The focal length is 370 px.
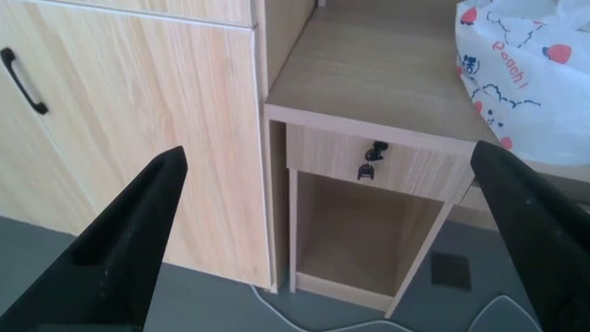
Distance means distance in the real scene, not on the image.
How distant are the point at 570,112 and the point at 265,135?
38.9cm

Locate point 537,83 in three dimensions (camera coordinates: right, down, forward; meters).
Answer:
(0.281, -0.096, 0.428)

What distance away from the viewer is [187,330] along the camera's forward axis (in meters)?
0.962

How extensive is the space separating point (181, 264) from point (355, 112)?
710 mm

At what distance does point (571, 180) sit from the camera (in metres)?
0.500

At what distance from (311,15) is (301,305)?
0.736 metres

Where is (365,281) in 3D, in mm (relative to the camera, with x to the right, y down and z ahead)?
(180, 295, 939)

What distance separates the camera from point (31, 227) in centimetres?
113.9

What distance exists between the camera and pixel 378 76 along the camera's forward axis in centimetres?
56.9

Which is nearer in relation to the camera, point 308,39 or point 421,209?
point 308,39

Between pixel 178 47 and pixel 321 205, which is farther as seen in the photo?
pixel 321 205

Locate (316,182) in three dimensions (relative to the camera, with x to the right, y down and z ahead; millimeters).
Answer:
(52, 42, 907)

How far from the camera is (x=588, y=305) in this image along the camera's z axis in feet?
0.252

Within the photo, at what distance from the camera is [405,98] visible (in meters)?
0.535

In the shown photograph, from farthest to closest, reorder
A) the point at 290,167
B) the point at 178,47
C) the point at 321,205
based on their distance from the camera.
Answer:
the point at 321,205
the point at 290,167
the point at 178,47

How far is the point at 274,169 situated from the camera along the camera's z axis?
2.139ft

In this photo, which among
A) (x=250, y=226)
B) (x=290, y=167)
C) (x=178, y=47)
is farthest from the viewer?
(x=250, y=226)

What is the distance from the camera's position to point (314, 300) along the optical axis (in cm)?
101.5

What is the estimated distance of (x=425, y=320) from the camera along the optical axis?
0.985 m

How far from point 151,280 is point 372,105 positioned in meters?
0.460

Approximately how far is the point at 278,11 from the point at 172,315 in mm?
841

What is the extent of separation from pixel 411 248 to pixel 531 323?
473 mm

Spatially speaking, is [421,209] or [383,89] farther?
[421,209]
